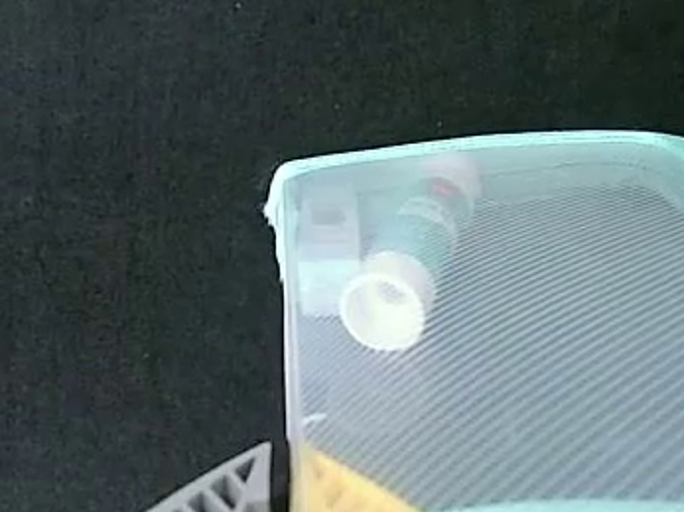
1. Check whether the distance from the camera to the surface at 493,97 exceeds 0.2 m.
Yep
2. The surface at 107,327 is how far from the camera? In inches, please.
Approx. 10.7 in
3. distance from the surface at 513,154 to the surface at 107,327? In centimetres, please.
Approx. 13.1 cm
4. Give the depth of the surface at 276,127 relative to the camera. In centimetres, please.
Approx. 27.7 cm
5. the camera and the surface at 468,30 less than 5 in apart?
Nope
